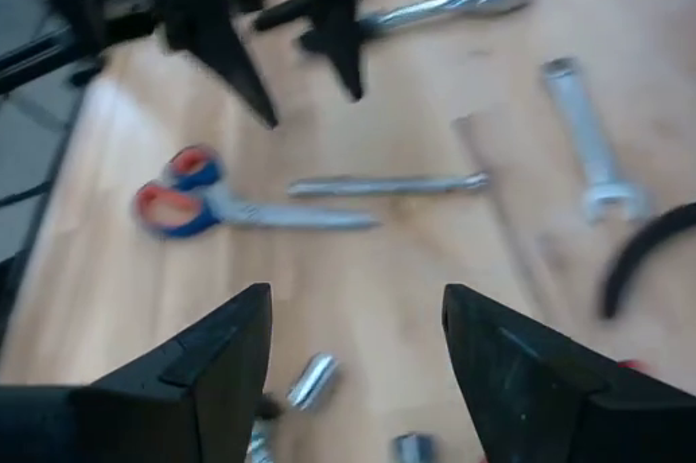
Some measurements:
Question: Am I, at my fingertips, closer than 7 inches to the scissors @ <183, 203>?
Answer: no

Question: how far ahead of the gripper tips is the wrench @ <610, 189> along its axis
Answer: around 4.9 inches

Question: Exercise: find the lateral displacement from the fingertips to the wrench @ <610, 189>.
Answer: right: 5.7 inches

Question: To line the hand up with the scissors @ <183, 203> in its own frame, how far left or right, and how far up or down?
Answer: left: 4.5 inches, then down: 1.8 inches

